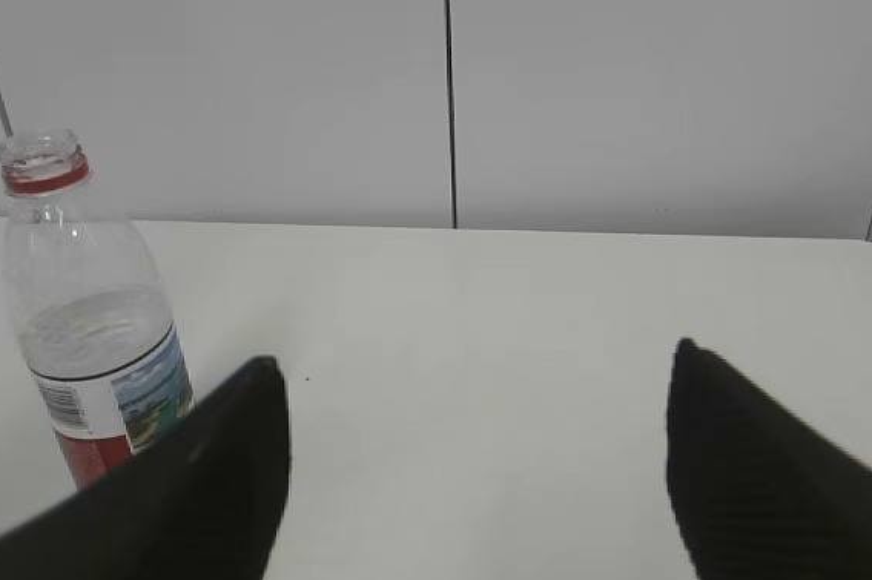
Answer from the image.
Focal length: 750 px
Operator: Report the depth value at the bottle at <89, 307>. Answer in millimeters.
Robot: 330 millimeters
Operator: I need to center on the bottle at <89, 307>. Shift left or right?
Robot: Left
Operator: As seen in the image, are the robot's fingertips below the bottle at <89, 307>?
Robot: Yes
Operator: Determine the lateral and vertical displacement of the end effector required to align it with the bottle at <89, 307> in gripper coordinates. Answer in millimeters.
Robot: Left 165 millimeters / down 89 millimeters
